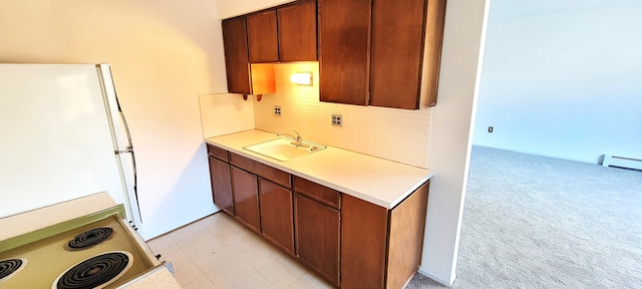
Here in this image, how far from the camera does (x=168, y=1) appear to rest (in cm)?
244

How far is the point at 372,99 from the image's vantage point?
1799 mm

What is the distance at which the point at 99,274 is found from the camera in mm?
1006

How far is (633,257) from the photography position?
2.37 metres

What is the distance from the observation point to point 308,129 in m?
2.71

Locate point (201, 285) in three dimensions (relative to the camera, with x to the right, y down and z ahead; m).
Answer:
(-0.92, 1.08, 2.12)

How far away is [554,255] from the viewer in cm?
240

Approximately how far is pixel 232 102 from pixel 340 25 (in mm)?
1706

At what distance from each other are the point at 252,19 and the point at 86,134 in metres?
1.56

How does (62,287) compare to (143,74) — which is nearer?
(62,287)

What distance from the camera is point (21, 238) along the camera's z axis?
1.20 m

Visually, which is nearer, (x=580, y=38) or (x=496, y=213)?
(x=496, y=213)

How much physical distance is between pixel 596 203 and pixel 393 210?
3.38 meters

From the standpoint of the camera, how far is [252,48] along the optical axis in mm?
2557

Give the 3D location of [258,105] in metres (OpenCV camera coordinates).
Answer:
(-0.73, -0.45, 3.22)

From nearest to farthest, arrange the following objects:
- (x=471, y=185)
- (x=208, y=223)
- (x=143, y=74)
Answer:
(x=143, y=74) → (x=208, y=223) → (x=471, y=185)

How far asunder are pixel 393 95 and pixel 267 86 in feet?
5.11

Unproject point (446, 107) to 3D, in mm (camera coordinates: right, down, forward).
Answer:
(810, -236, 1777)

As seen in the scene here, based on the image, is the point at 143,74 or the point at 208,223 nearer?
the point at 143,74

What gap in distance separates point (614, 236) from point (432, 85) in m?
2.64

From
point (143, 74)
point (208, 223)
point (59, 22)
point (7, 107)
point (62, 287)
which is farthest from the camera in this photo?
point (208, 223)

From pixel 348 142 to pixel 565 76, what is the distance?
4.53m

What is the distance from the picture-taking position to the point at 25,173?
1.39 metres
